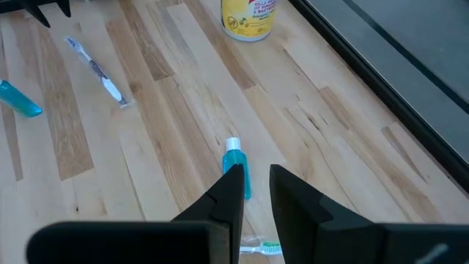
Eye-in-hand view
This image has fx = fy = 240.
**Question:** If the arm must grab whichever item is horizontally nearer the right edge of the image, which does it take, the white cap at (x=233, y=142) or the small blue tube at (x=15, y=99)? Answer in JSON.
**Answer:** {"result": "the white cap"}

**Question:** After a horizontal mirror of the image, is the small blue tube at (x=15, y=99) found to the right or left of the white cap at (x=233, y=142)? Answer in JSON.
**Answer:** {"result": "right"}

